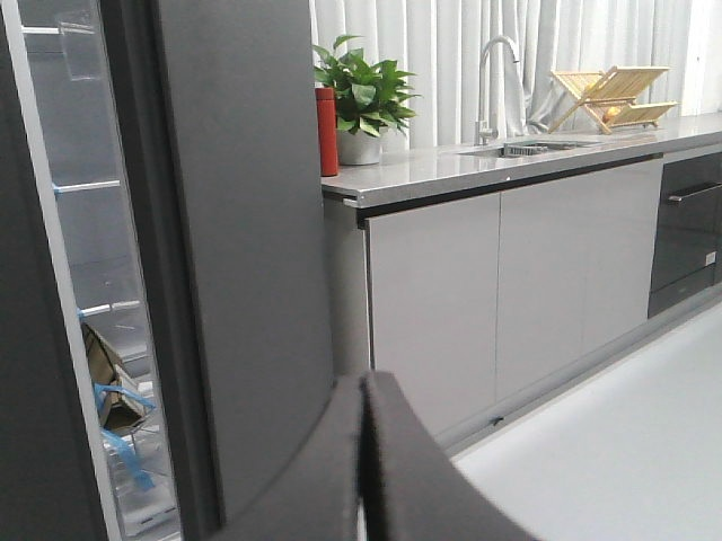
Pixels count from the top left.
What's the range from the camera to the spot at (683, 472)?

~1.52 m

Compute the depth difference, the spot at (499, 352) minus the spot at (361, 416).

~1.57 m

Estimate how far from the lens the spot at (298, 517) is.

~0.07 m

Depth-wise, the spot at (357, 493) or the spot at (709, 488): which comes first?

the spot at (357, 493)

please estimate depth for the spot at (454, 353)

~1.51 m

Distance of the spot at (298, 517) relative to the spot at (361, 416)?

~0.03 m

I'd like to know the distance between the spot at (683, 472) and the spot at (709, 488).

~0.07 m

